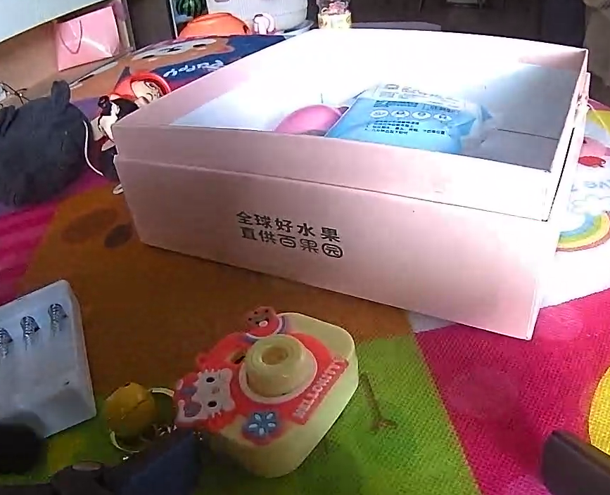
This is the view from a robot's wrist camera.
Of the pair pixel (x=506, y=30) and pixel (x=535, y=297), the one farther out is pixel (x=506, y=30).
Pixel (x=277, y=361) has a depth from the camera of 16 cm.
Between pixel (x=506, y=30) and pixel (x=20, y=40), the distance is 280 cm.
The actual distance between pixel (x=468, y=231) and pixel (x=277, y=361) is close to 7 cm.
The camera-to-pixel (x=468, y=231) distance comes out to 17 cm.
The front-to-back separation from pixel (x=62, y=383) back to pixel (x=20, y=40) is 189 cm.
